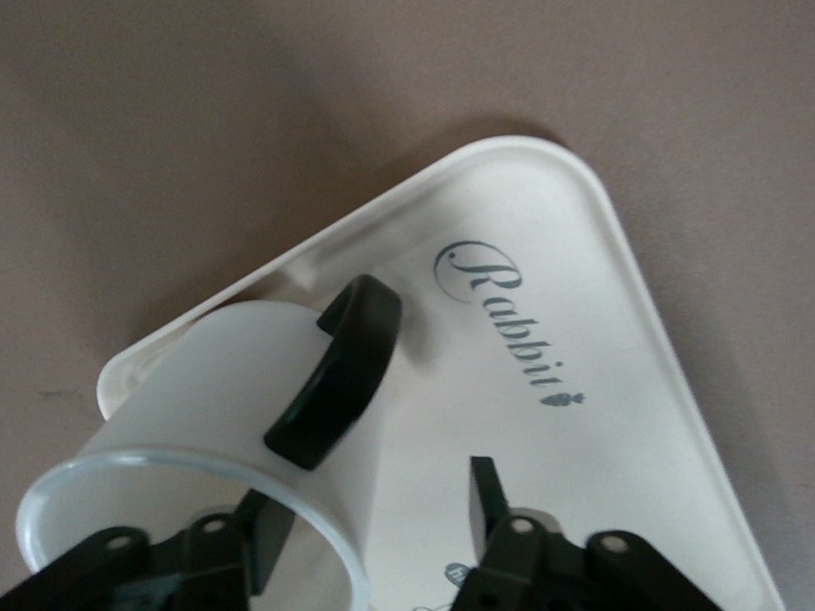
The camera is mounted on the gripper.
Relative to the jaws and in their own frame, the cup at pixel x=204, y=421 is 41 millimeters to the left, 39 millimeters up and 40 millimeters back.
